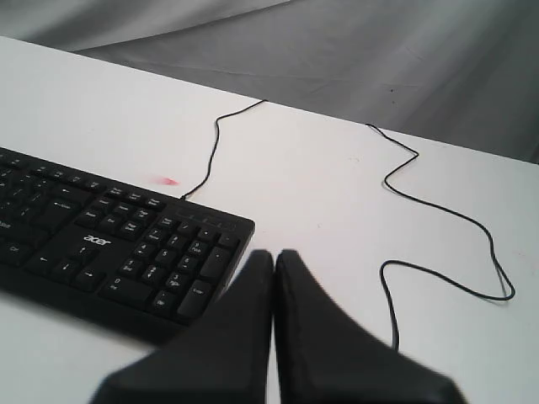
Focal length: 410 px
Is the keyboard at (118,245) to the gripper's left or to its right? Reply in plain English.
The keyboard at (118,245) lies to the gripper's left.
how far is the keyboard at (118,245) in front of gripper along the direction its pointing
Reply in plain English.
The forward distance from the fingertips along the tool axis to the keyboard at (118,245) is 0.201 m.
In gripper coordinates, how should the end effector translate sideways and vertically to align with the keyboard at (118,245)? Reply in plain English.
In the gripper frame, pointing the fingers straight at the keyboard at (118,245) calls for a shift of 0.122 m left and 0.090 m down.
